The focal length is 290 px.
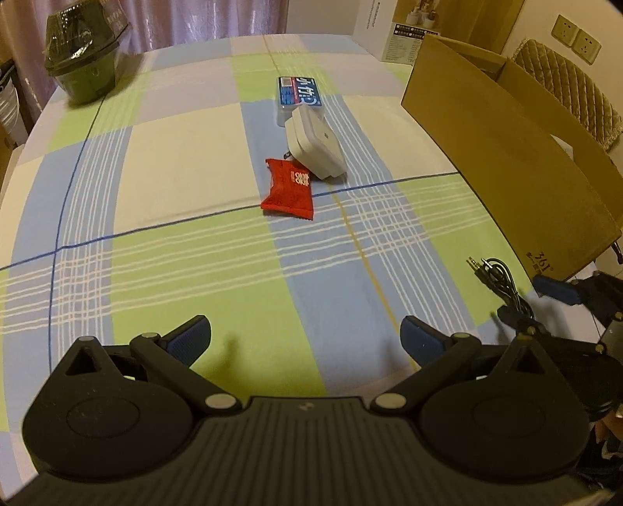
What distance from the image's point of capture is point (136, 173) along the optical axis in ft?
0.86

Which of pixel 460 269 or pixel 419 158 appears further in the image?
pixel 419 158

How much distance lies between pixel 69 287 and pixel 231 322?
0.511 ft

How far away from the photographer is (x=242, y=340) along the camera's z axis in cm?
19.7

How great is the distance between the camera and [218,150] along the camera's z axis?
289 millimetres

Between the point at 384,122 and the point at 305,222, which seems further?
the point at 384,122

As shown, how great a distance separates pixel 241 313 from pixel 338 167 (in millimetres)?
156

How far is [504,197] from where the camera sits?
0.27 meters

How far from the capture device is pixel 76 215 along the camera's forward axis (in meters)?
0.23

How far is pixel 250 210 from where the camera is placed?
0.26m

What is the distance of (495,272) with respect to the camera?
0.24 metres

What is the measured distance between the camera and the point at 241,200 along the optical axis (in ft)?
0.85

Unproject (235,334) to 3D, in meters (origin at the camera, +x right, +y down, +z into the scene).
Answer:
(-0.051, 0.062, 0.198)

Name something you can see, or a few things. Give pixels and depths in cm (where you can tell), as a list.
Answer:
- dark green covered bowl [80, 64]
- white plug adapter [315, 146]: 23.9 cm
- red snack packet [290, 189]: 25.4 cm
- blue-labelled pack [298, 95]: 30.9 cm

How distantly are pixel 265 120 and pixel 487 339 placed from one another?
0.34m

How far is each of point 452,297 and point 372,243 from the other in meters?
0.09

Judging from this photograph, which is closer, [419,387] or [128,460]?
[128,460]

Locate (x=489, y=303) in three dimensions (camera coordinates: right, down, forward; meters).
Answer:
(0.174, 0.053, 0.234)
